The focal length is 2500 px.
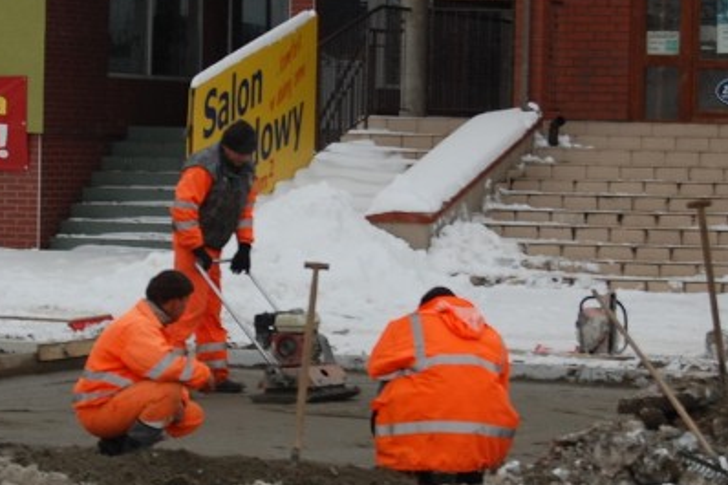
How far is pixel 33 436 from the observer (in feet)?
45.0

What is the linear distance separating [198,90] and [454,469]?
448 inches

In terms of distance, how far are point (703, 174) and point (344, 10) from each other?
267 inches

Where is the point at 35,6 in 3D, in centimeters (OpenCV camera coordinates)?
(-329, -237, 2497)

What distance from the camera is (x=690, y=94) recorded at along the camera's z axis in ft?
80.7

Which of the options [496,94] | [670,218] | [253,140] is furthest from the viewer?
[496,94]

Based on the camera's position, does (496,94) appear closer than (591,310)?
No

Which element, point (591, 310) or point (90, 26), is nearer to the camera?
point (591, 310)

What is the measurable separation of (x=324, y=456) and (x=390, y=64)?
13.7 meters

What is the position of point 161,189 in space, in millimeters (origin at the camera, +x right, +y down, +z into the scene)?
(-2079, -546, 25656)

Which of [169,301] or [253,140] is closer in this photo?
[169,301]

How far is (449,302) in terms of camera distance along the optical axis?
39.3 feet

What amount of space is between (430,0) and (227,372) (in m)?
10.9

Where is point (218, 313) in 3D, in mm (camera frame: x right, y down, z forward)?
(-918, 451, 15762)

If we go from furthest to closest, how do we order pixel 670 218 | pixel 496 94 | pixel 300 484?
1. pixel 496 94
2. pixel 670 218
3. pixel 300 484

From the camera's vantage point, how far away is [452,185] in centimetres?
2210

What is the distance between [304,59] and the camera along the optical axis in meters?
24.7

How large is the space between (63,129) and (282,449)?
12.4 metres

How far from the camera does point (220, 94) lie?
75.3 feet

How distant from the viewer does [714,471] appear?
11685mm

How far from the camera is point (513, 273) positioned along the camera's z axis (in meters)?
21.3

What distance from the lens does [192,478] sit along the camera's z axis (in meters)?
11.5

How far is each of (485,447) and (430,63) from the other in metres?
14.8
